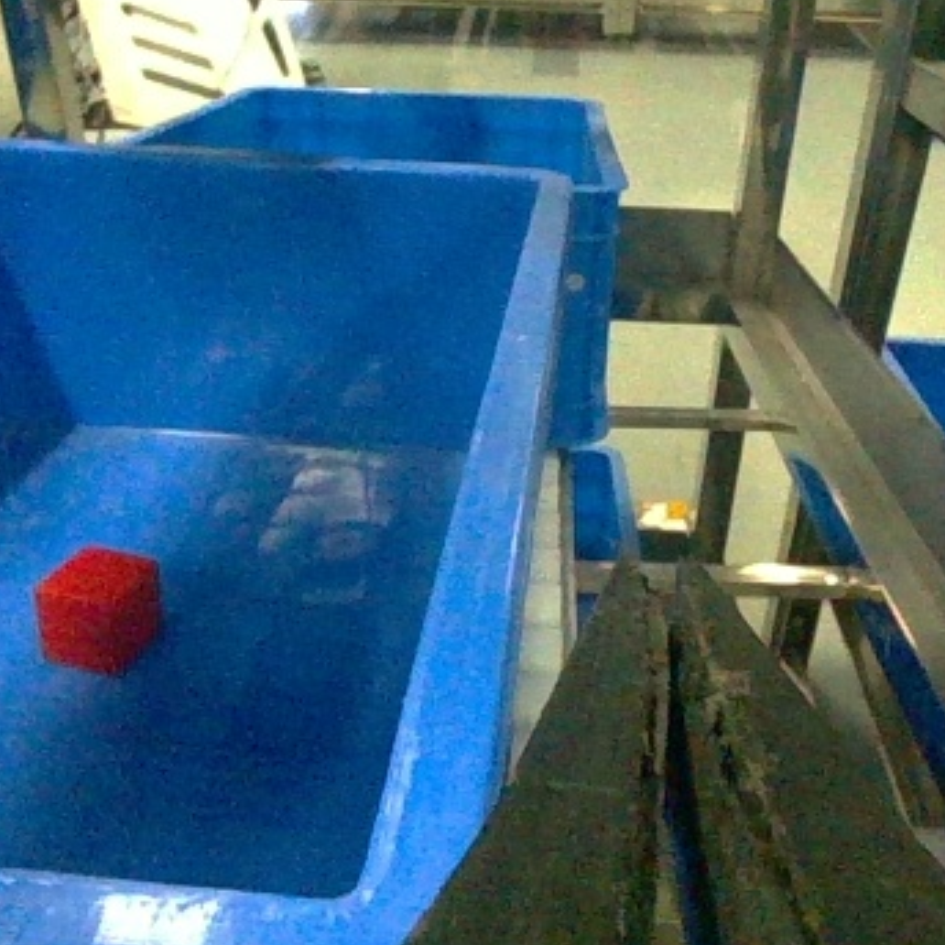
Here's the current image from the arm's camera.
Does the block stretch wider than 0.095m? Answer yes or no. no
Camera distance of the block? around 0.441m
